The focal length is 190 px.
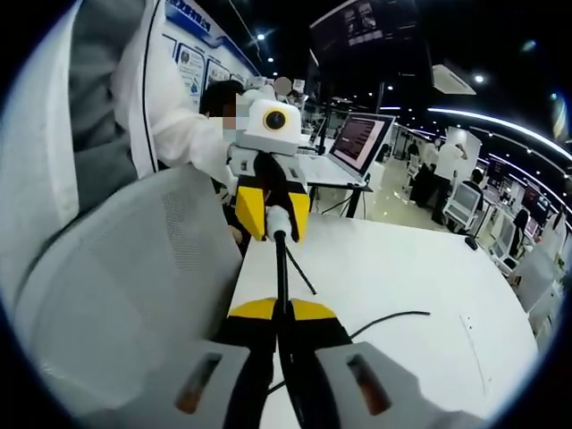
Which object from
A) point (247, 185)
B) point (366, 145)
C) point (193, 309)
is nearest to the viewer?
point (247, 185)

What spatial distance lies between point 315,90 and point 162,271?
1619mm

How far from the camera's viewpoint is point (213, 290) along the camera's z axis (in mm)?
316

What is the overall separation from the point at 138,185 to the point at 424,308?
0.61 metres

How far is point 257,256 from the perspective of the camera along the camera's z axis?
439 millimetres

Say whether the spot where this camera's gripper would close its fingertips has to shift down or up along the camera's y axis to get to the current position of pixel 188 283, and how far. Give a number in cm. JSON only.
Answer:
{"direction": "down", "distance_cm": 5.1}

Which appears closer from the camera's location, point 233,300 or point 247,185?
point 247,185

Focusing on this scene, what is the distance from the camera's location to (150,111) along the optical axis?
22.2 cm

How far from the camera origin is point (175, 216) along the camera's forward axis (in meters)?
0.26

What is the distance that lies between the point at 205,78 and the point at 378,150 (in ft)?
8.32

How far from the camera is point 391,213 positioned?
2716mm

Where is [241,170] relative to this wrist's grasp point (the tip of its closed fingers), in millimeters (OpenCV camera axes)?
(-48, -106, 53)

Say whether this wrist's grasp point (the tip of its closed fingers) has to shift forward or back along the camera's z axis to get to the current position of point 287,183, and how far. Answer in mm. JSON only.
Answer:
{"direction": "forward", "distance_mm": 57}

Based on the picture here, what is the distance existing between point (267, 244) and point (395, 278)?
1.153 feet

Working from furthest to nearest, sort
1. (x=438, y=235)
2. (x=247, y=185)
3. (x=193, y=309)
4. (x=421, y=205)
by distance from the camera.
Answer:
(x=421, y=205), (x=438, y=235), (x=193, y=309), (x=247, y=185)

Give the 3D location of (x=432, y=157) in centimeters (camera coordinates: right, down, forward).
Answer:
(283.9, -112.4, 272.2)

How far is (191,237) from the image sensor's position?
11.44 inches

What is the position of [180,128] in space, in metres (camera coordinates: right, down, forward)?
(-0.182, -0.150, 0.262)

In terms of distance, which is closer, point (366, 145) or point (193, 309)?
point (193, 309)

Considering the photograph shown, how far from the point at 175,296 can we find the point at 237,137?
9.76 inches

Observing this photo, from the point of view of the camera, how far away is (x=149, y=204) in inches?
8.47

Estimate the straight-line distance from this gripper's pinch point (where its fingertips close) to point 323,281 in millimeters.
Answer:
290

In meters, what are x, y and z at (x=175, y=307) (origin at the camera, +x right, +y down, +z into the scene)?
(-0.172, 0.142, 0.231)

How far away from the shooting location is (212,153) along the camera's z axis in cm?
27.6

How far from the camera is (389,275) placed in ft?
1.38

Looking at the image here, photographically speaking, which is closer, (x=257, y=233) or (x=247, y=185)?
(x=257, y=233)

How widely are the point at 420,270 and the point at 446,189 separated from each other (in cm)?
312.9
